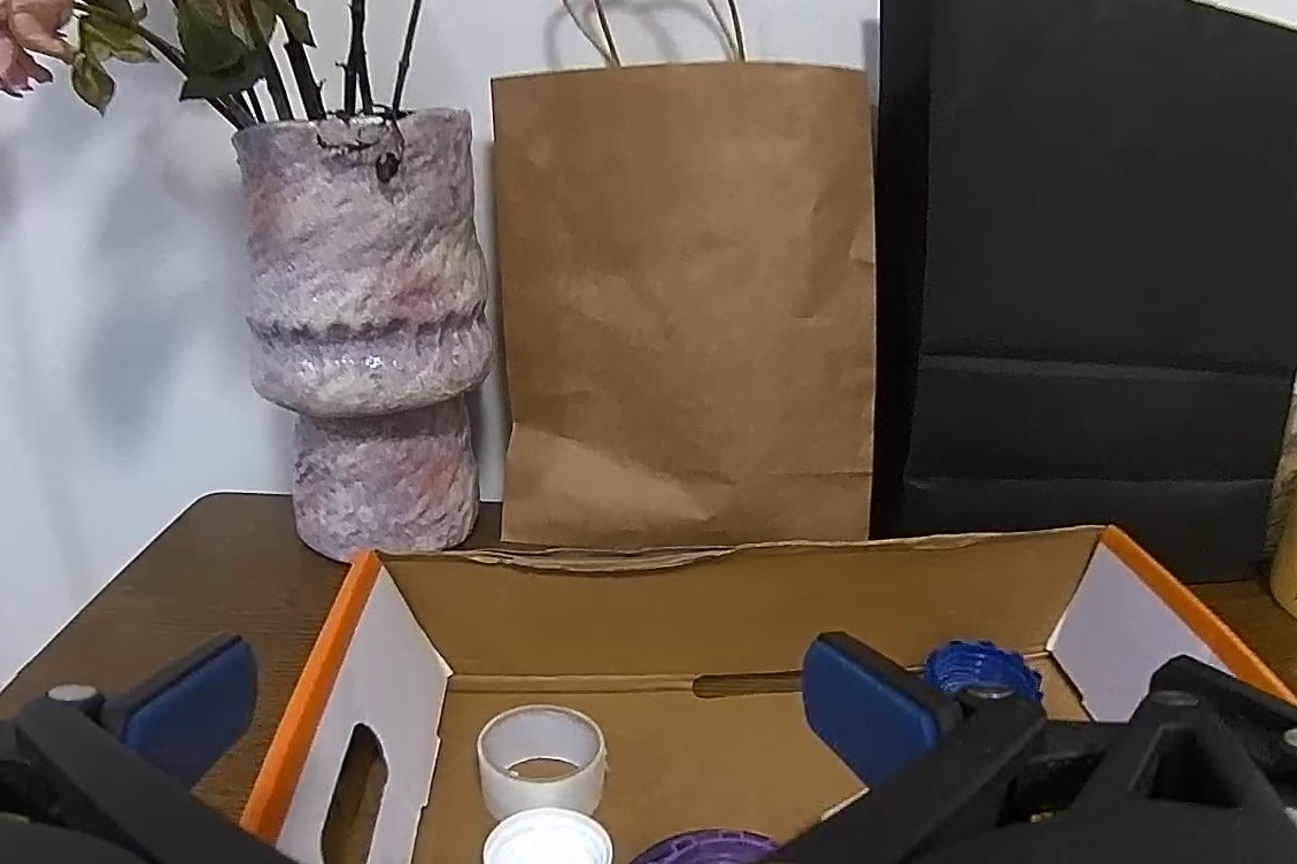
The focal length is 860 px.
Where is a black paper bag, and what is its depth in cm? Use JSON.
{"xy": [1098, 261], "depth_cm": 34.8}
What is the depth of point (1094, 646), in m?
0.31
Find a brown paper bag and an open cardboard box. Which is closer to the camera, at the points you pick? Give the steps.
Brown paper bag: at (685, 307), depth ≈ 42.9 cm
Open cardboard box: at (765, 617), depth ≈ 33.7 cm
Depths: 33.7 < 42.9
Closer to the camera: open cardboard box
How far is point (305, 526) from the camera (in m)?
0.47
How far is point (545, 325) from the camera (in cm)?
46.2
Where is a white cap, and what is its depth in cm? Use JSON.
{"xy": [545, 847], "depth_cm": 24.9}
